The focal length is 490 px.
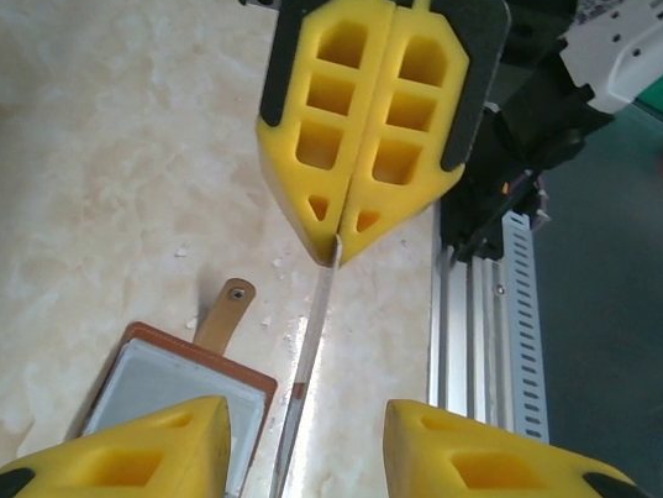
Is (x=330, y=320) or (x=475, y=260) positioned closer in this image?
(x=330, y=320)

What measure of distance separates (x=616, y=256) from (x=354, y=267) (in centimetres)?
36.6

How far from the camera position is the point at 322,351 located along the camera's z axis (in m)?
0.362

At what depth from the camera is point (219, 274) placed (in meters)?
0.346

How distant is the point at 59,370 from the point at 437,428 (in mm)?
266

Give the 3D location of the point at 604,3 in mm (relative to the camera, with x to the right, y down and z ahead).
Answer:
(202, -182, 367)

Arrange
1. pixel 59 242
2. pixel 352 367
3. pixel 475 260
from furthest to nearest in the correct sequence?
pixel 475 260 > pixel 352 367 > pixel 59 242

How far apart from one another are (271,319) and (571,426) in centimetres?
29.7

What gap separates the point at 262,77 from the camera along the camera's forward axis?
440 mm

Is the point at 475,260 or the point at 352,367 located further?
the point at 475,260

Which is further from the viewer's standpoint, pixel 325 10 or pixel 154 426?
pixel 325 10

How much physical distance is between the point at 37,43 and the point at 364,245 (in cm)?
35.4

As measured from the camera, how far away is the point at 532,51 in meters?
0.152

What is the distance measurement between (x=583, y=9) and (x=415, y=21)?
342 millimetres

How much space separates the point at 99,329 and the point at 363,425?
0.195 metres

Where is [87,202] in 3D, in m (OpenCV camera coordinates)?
(-0.166, -0.032, 0.320)

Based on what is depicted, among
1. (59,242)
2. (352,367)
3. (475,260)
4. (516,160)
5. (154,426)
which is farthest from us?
(475,260)

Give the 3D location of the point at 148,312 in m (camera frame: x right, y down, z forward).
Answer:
(-0.120, 0.041, 0.313)

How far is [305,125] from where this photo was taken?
116 millimetres

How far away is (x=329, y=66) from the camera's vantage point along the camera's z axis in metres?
0.113

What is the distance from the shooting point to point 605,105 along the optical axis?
382 mm

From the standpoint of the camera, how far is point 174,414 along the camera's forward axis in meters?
0.081

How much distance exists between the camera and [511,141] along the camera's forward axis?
43.8 cm
